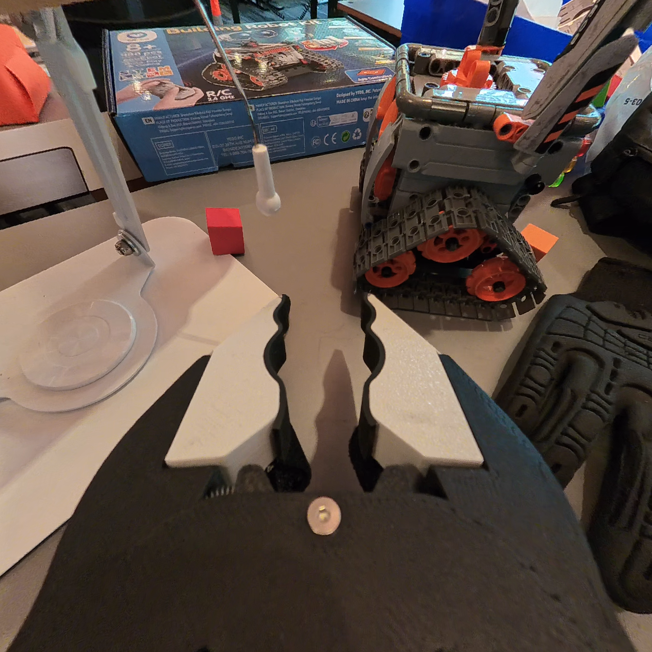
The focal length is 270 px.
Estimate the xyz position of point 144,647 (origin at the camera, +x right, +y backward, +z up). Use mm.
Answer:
(-24, -36, -43)

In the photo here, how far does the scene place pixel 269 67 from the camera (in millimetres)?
282

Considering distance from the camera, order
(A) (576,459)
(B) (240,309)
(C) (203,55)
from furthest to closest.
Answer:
(C) (203,55) → (B) (240,309) → (A) (576,459)

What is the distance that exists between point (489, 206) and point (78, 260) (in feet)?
0.947

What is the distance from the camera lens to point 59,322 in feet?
0.576

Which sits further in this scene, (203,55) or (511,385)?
(203,55)

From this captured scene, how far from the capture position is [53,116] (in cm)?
106.4

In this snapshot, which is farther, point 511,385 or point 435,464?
point 511,385

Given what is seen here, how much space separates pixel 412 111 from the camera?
0.429 ft

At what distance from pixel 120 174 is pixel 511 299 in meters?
0.255

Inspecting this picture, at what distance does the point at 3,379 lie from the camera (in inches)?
6.29

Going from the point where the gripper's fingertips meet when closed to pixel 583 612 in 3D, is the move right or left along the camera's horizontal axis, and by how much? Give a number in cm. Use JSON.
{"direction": "right", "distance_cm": 3.9}

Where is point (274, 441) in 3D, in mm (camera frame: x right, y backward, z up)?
(-13, -71, -30)

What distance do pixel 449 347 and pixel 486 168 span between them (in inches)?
4.33

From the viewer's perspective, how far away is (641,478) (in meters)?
0.133

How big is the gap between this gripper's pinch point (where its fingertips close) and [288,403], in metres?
0.069

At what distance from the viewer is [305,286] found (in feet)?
0.701

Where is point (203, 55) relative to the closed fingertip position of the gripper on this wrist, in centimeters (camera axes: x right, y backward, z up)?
(-13.0, -14.0, 27.2)

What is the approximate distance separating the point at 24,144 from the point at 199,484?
0.441 m

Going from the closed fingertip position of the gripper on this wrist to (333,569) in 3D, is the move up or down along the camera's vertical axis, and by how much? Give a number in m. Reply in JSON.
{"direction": "down", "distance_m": 0.054}

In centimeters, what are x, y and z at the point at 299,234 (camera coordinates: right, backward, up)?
(-2.4, -24.3, 8.1)

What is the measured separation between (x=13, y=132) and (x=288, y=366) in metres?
0.420

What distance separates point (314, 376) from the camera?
17.7 cm

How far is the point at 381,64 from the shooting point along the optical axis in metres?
0.301

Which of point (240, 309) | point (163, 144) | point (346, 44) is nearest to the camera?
point (240, 309)

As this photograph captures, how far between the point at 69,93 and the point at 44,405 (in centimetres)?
15.3

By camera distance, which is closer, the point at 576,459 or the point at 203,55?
the point at 576,459
